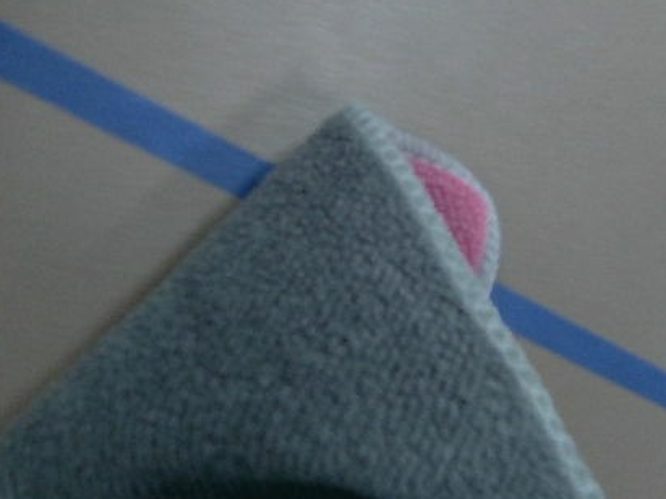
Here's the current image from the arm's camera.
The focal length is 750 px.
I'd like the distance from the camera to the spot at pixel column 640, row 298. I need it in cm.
About 20.8 centimetres from the camera.

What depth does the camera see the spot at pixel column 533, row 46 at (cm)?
Approximately 20.3 centimetres.

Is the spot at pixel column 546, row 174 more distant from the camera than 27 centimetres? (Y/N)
N

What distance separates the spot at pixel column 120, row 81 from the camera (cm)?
It's 15.4 centimetres away.

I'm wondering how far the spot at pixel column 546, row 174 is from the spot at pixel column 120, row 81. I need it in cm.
Looks like 11.0 centimetres.

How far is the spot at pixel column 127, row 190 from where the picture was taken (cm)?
The depth is 15.1 centimetres.

